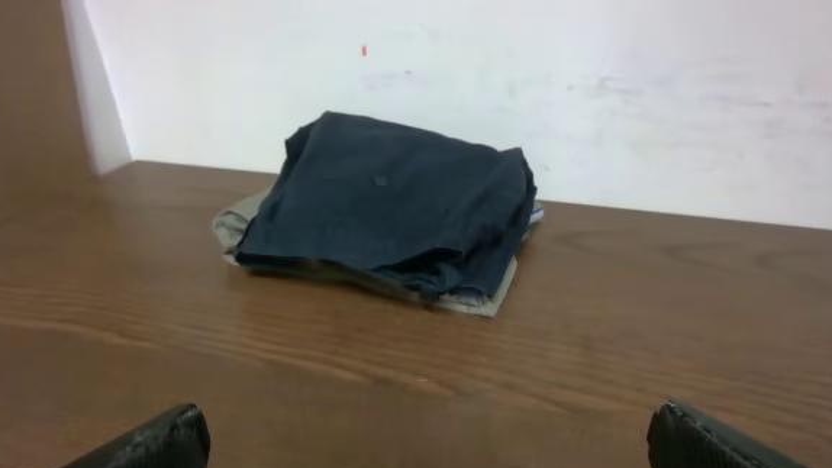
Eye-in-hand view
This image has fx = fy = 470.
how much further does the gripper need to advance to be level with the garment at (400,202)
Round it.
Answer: 33cm
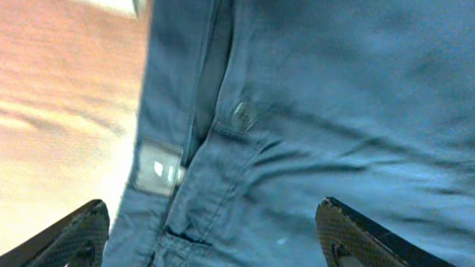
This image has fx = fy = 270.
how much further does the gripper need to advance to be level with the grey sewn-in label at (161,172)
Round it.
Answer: 10cm
